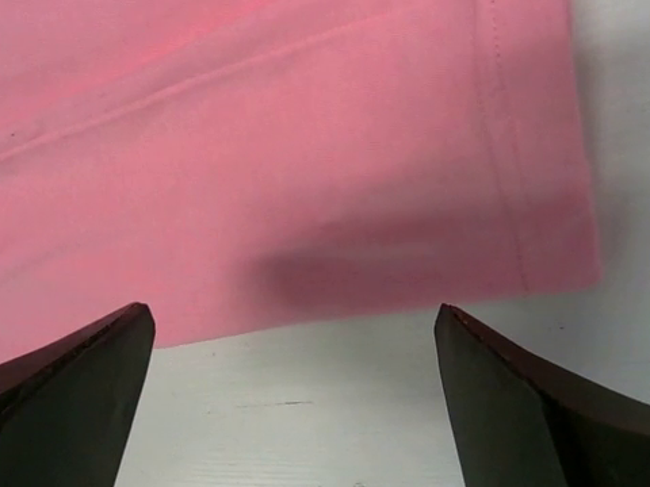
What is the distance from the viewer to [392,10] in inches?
6.31

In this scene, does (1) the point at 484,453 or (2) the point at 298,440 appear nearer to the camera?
(1) the point at 484,453

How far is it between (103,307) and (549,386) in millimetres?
207

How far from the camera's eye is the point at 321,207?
0.192 meters

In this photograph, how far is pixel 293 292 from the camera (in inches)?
8.24

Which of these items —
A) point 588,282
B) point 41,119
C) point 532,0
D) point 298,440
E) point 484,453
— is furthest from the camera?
point 298,440

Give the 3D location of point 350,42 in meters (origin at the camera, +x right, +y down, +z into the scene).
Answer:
(0.008, -0.063, 0.167)

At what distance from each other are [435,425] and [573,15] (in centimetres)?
15.6

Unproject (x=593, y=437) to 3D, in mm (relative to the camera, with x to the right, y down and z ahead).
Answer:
(34, 25, 67)

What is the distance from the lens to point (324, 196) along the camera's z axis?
0.190 meters

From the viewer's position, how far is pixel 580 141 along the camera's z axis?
0.160m

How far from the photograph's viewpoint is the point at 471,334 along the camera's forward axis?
0.391 ft

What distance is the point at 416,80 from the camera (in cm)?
16.6

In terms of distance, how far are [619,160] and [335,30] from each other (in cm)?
9.5

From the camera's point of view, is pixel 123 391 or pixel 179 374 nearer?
pixel 123 391

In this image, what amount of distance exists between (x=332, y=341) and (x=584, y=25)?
0.453 ft

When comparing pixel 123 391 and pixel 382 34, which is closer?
pixel 123 391

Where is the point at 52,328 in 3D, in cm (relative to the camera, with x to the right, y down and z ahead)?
(-13.3, 4.1, 25.4)

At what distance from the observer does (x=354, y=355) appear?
0.213 m

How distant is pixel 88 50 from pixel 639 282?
206 mm

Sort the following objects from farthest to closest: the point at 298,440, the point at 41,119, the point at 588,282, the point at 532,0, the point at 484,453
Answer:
the point at 298,440, the point at 41,119, the point at 588,282, the point at 532,0, the point at 484,453

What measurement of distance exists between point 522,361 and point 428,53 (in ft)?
0.332

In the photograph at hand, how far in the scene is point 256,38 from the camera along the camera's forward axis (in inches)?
6.86
